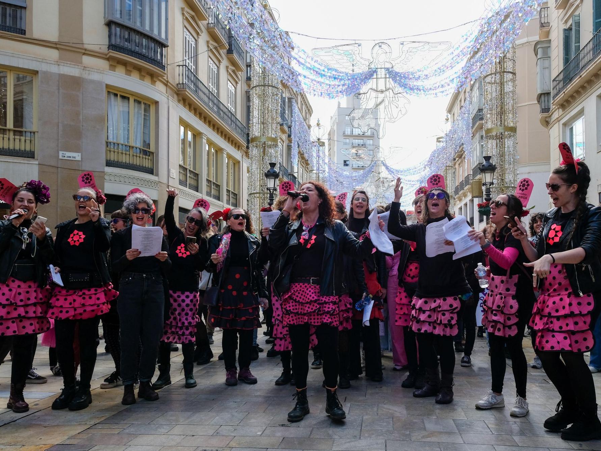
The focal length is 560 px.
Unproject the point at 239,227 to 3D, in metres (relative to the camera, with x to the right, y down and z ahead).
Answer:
(-0.66, 0.02, 6.05)

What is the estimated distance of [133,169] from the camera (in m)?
18.3

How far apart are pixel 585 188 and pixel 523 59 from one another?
26.5 m

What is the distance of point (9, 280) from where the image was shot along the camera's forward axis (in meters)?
4.73

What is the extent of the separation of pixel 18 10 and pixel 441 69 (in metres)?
11.9

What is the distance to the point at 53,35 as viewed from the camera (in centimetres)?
1624

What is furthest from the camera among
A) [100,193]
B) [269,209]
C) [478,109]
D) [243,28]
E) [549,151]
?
[478,109]

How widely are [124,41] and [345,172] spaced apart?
47.2 ft

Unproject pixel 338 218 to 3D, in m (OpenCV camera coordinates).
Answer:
(0.42, -0.08, 6.12)

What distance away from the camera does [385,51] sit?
1315 cm

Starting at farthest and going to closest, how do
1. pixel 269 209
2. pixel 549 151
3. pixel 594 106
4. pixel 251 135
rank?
1. pixel 549 151
2. pixel 594 106
3. pixel 251 135
4. pixel 269 209

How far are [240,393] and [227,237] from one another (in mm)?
1664

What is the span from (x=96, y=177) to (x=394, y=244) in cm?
1296

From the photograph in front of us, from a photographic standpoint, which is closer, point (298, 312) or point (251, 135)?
point (298, 312)

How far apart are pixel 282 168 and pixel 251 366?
28809 mm

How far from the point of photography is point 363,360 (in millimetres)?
7171

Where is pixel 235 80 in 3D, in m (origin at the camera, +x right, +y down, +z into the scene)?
(-3.42, -7.57, 28.97)

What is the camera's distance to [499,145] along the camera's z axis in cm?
1427

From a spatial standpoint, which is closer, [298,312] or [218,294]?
[298,312]

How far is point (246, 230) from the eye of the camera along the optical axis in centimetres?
671

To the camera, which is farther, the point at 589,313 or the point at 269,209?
the point at 269,209

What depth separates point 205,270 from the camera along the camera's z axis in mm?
6314

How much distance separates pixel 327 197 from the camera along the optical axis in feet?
16.2
